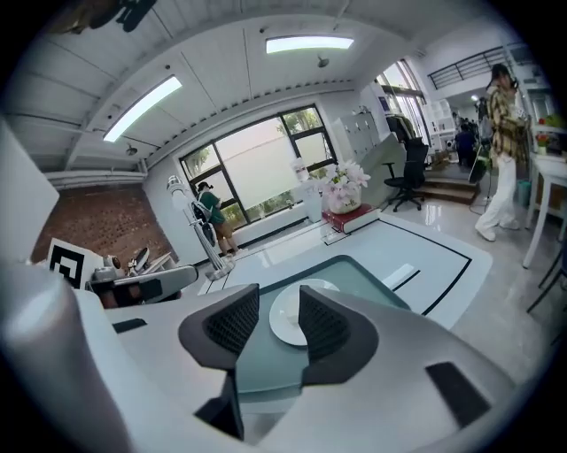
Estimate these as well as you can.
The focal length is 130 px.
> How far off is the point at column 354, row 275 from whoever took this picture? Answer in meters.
0.28 m
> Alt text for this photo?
A fisheye view past a gripper's two black fingers shows a table with a tray and flowers in a bright room where people are standing.
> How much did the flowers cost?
I can't tell what the flowers cost from a photo.
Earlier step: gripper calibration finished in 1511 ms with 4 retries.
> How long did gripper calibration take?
Gripper calibration took 1511 ms.
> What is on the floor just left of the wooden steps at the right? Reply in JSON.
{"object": "black office chair"}
